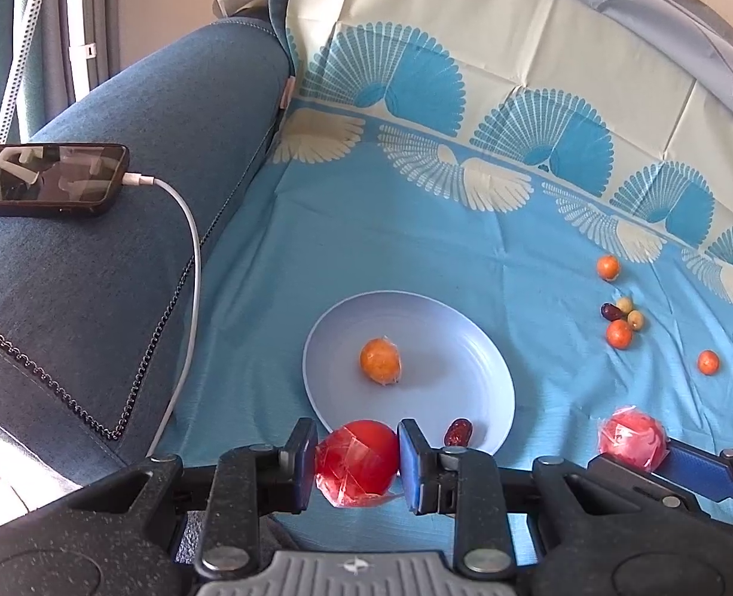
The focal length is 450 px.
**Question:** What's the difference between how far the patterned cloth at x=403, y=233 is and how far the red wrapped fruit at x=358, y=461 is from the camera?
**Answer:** 43.1 cm

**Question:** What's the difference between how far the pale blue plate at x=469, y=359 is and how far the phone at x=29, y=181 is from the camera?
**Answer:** 19.6 cm

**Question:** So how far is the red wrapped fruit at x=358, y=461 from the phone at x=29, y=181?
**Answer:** 28.9 cm

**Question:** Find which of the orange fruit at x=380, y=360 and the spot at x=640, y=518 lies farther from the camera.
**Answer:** the orange fruit at x=380, y=360

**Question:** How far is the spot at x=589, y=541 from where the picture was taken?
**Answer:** 5.9 cm

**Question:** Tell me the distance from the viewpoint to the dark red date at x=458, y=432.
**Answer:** 36.1 cm

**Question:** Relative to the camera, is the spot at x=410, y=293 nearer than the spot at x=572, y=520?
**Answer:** nope

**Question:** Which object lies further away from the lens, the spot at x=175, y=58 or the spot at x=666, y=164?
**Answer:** the spot at x=666, y=164

